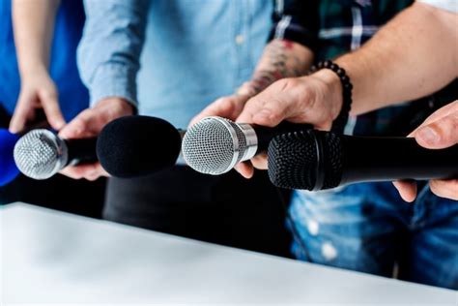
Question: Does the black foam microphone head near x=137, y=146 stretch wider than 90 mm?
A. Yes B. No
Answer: B. No

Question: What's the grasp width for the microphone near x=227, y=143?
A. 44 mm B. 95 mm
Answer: A. 44 mm

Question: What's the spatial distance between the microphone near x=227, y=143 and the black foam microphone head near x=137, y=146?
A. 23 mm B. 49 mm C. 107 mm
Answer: C. 107 mm

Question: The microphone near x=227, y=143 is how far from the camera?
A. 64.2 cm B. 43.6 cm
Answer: A. 64.2 cm

